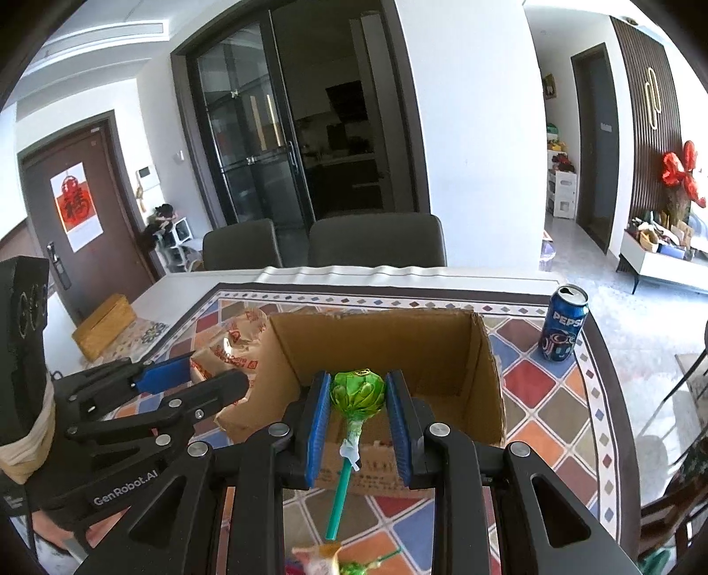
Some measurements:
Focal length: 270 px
* **green lollipop in frame:** true
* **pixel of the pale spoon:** not visible
* **pixel <533, 164> distance from viewpoint:** 0.945 meters
* **real distance the Pepsi can located at <563, 327> to pixel <154, 427>:** 0.428 meters
